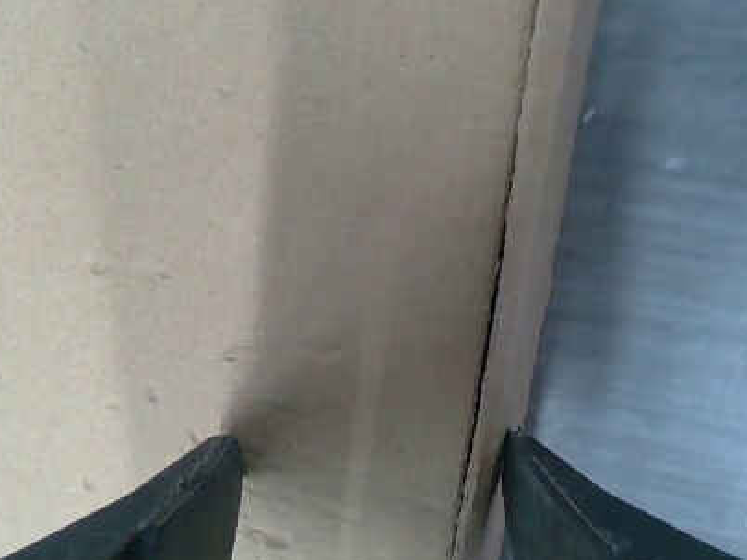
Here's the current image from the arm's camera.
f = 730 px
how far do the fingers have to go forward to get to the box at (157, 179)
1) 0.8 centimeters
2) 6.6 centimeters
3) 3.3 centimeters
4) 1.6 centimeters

3)

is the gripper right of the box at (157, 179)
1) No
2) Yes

2)

